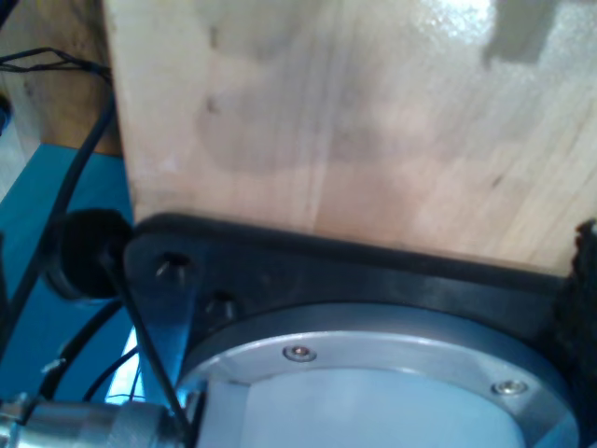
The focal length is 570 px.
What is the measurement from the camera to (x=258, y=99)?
0.364 ft

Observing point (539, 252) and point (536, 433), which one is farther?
point (536, 433)

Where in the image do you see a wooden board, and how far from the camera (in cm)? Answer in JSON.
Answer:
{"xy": [354, 122], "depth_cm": 11.2}

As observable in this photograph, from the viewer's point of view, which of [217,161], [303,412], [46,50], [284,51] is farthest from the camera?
[46,50]

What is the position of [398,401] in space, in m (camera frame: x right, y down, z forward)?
(0.026, 0.044, 0.143)

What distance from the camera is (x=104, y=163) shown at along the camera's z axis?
1191 mm

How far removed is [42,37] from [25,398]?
112.9cm

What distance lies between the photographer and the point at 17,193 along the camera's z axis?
4.062 feet

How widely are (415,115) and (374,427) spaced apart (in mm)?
77

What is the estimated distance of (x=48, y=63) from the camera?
1.168 m

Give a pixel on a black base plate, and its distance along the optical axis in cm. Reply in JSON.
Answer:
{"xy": [308, 271], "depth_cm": 13.8}

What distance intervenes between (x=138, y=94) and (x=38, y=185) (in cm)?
125.1

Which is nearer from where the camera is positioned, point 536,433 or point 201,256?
point 201,256

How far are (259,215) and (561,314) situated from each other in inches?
3.03

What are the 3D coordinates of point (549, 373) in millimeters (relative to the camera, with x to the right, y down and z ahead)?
(66, 38, 149)

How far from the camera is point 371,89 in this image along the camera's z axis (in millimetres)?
107

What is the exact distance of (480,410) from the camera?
15.0cm

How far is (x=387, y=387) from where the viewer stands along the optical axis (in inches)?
5.71

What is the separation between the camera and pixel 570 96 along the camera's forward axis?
0.104 metres
